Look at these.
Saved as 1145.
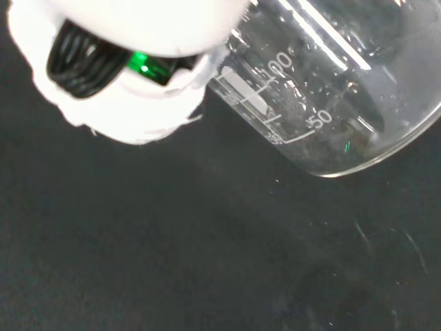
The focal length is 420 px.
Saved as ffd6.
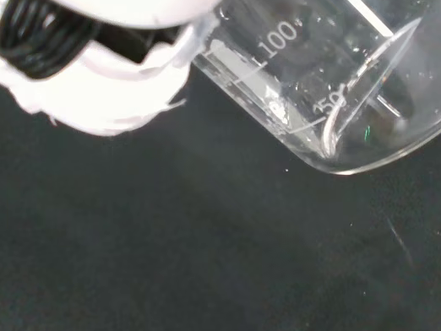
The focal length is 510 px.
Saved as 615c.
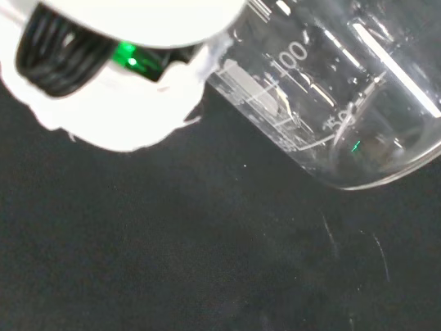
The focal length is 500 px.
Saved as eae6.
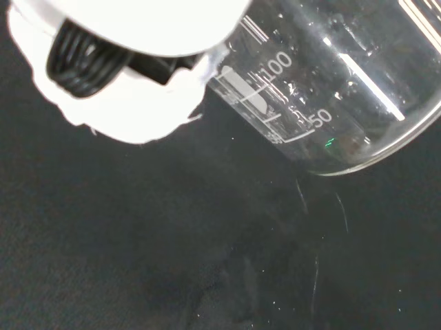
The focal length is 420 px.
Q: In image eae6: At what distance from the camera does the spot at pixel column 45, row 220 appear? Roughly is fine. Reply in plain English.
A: About 0.24 meters.
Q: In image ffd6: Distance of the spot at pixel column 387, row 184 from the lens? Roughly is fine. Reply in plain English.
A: That's 0.27 meters.
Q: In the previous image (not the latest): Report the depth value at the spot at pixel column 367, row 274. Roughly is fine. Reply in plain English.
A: It's roughly 0.30 meters from the lens.
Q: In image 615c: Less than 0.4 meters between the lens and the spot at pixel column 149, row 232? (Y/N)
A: Y.
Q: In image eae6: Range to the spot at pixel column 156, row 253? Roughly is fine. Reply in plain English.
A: Close to 0.27 meters.
